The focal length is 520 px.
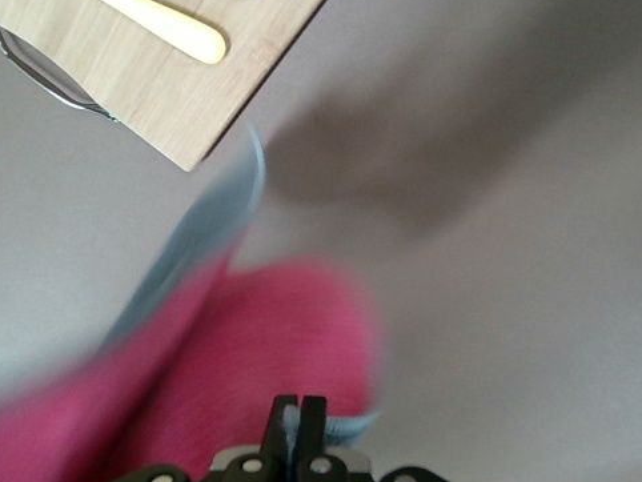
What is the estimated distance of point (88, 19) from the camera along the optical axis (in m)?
0.330

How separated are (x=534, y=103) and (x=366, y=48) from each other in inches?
4.35

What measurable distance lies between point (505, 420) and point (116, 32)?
1.453 feet

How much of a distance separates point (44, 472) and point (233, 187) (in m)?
0.263

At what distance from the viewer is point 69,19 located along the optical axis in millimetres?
333

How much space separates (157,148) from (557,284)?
1.022ft

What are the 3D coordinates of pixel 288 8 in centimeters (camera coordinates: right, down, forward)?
(-1.9, -13.9, 30.7)

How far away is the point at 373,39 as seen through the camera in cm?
31.6

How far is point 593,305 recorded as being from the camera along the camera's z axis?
385 millimetres

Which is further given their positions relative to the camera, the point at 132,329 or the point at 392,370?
the point at 392,370

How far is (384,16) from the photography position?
0.308 meters

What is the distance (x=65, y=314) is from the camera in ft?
1.637

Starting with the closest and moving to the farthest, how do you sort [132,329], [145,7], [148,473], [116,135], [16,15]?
[148,473]
[132,329]
[145,7]
[16,15]
[116,135]

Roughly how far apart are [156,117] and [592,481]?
509 mm

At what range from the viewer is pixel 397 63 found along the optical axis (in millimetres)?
321

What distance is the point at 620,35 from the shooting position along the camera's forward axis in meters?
0.289

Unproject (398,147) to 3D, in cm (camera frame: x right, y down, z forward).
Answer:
(5.3, -6.4, 34.9)

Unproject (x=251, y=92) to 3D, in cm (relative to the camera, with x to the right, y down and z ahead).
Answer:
(-4.6, -9.8, 34.1)

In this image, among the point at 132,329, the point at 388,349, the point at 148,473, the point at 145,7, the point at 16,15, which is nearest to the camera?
the point at 148,473

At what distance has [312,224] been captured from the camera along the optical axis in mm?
394

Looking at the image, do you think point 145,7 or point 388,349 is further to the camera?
point 388,349

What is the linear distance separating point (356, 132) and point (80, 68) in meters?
0.191

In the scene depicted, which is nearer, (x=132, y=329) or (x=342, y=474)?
(x=342, y=474)
